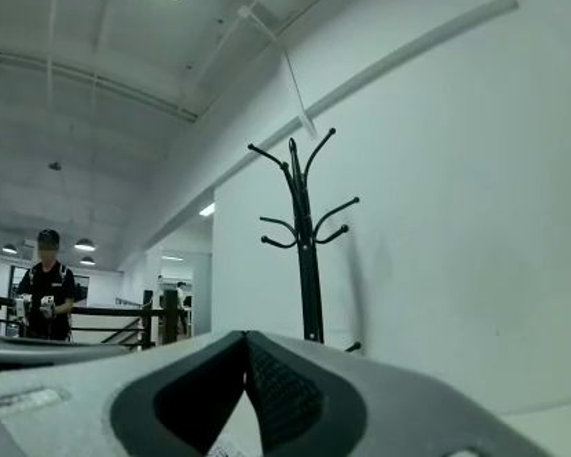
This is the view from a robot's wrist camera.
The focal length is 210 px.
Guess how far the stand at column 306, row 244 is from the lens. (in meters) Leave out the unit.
0.62
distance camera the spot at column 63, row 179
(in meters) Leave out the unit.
2.97
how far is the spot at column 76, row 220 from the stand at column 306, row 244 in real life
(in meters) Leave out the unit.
7.12
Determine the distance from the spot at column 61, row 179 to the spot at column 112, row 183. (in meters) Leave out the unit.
1.29
